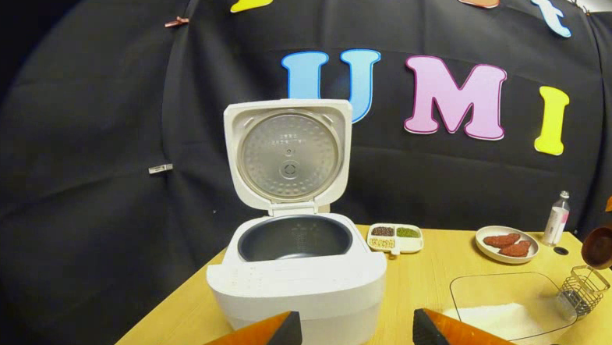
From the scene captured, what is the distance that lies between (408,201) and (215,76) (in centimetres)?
87.1

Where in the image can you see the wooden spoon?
(601, 247)

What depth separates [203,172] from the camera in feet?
2.990

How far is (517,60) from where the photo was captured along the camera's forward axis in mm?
524

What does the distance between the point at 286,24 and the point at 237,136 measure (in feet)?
2.021

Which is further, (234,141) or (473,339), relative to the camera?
(234,141)

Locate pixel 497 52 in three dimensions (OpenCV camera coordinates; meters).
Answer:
(0.590, -0.490, 0.553)

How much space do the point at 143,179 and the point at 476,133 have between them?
1.161 meters

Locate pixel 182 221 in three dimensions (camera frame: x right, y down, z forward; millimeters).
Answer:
(-514, 203, 910)

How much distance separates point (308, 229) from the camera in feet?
1.632

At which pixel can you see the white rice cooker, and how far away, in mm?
[297,282], 244 mm

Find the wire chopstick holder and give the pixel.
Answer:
(582, 290)

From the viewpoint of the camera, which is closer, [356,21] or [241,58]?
[356,21]

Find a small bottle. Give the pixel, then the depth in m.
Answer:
[557,216], 0.422 m

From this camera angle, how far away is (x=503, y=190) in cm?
63.9

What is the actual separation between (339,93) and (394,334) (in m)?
0.752

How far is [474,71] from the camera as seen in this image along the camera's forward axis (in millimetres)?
604

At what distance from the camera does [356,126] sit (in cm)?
76.6

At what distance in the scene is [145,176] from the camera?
790mm

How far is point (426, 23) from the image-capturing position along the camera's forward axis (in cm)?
62.1
